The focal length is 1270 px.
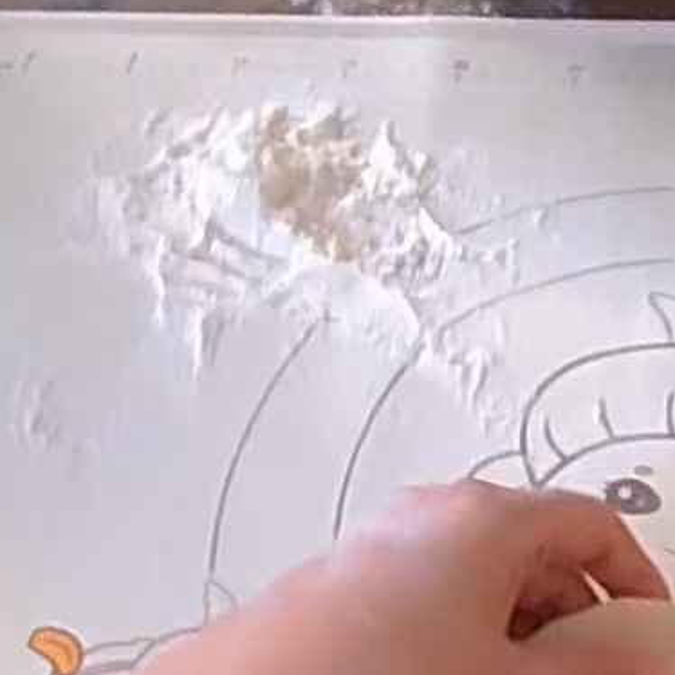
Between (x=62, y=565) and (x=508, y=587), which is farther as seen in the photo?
(x=62, y=565)

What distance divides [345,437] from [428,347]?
0.045m

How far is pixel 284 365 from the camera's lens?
0.441m

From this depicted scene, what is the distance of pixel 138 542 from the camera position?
1.332 feet

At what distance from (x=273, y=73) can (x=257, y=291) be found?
0.130 metres

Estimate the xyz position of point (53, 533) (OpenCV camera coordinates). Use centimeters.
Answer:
(-9.0, 6.2, 41.1)

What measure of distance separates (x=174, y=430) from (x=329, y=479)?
5.8cm

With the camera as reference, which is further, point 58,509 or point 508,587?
point 58,509

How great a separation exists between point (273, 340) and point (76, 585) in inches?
4.17

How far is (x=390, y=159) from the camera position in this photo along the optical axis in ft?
1.649

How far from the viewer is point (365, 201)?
0.487 m

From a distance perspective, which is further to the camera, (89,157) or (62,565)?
(89,157)

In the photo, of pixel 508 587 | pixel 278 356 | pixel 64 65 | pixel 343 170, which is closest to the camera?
pixel 508 587

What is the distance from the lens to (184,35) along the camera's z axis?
1.899 feet

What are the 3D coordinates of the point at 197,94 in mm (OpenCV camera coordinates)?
(-60, -105, 544)

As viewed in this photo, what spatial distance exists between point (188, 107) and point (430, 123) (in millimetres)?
105

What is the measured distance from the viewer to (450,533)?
0.302 metres

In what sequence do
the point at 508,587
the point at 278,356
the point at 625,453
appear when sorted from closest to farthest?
1. the point at 508,587
2. the point at 625,453
3. the point at 278,356

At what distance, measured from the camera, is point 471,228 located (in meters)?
0.476

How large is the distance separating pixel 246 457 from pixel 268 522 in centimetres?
2.6

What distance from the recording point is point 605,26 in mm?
548

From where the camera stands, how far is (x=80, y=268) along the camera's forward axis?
483 mm

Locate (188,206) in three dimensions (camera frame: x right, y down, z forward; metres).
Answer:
(-0.058, -0.051, 0.495)
